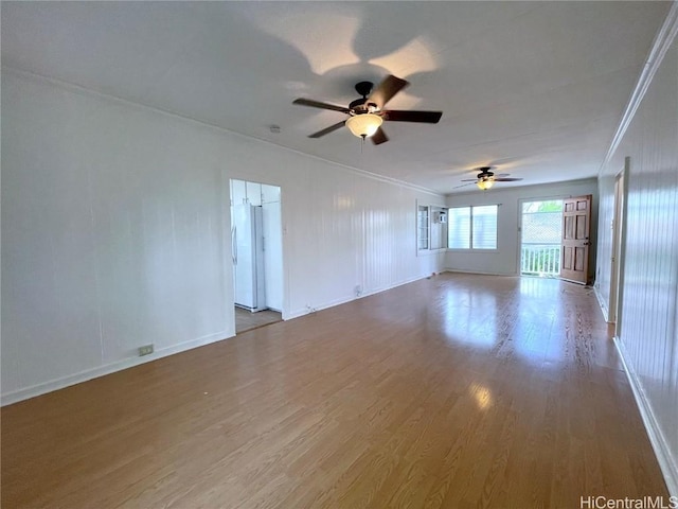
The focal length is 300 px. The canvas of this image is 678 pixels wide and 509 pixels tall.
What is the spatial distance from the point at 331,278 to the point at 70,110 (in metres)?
3.85

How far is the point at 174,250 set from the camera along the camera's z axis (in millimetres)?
3250

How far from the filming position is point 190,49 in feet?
6.77

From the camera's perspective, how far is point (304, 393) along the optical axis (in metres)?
2.41

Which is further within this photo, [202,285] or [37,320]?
[202,285]

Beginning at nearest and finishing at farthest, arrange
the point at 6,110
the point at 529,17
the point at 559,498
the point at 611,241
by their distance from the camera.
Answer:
the point at 559,498, the point at 529,17, the point at 6,110, the point at 611,241

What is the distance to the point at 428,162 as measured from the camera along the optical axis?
209 inches

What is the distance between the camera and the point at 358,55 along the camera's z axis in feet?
6.97

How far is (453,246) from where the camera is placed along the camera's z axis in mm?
9461

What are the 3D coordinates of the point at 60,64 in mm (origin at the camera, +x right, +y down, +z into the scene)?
(-2066, -1413, 2232)

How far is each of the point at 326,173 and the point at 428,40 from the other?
3.27 meters

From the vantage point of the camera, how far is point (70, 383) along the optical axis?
101 inches

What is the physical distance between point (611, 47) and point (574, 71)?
0.32 meters

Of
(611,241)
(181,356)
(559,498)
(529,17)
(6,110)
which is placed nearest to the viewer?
(559,498)

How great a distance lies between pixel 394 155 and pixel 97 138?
373cm

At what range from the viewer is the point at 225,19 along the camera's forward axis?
1.78 meters

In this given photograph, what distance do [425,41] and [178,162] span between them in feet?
8.79

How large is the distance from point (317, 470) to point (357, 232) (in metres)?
4.57

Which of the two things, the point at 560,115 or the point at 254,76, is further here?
the point at 560,115

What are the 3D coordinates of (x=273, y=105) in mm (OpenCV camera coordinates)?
(-640, -1462, 2951)

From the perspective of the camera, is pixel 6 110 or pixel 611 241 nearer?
pixel 6 110

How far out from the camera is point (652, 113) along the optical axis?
2.24 meters

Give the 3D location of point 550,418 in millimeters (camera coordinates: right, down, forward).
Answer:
(1420, 1100, 2020)
